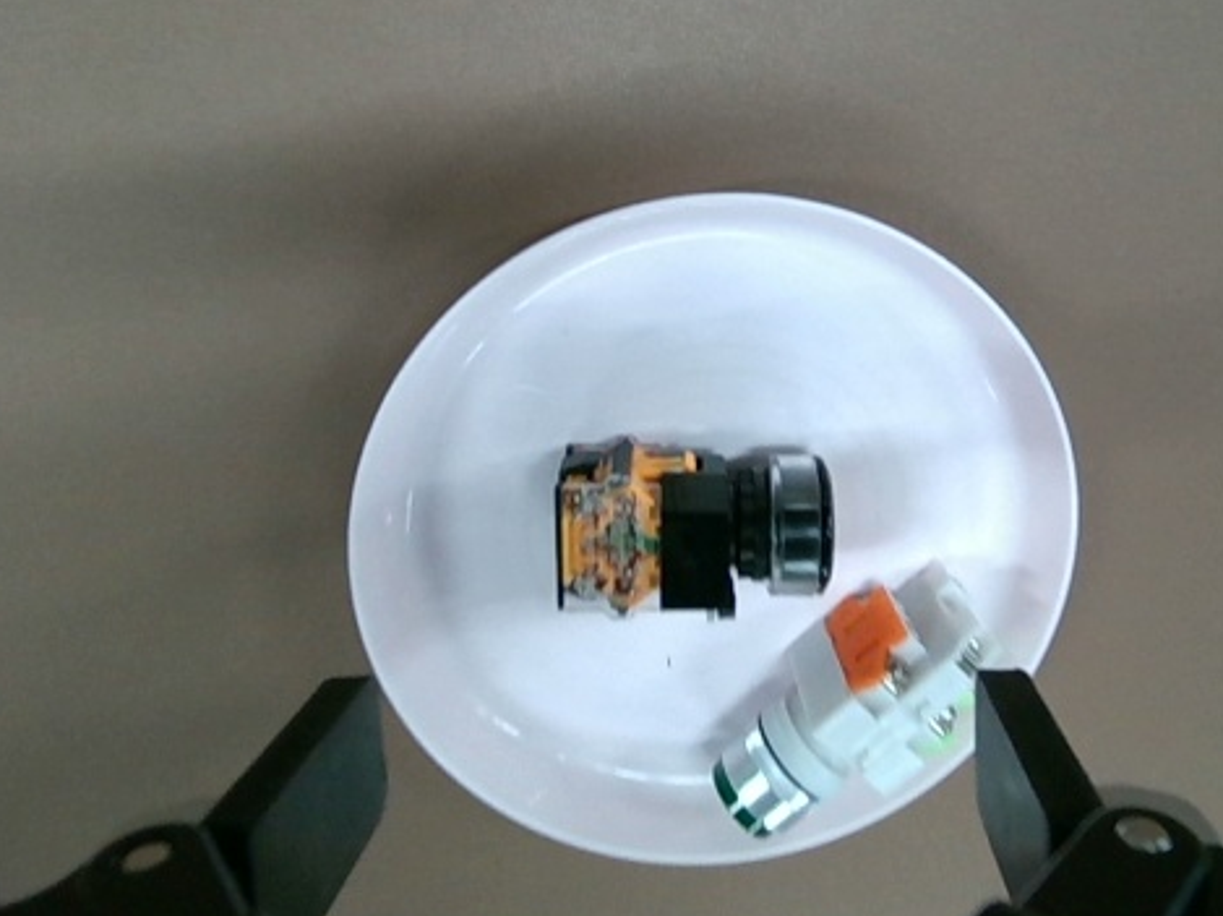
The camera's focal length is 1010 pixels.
Query: Tell me whether the white plate at (687,306) needs to go down or up in the image to reach the orange switch.
Result: Down.
Query: Does the white plate at (687,306) measure narrower than 0.09 metres? (yes/no)
Result: No.
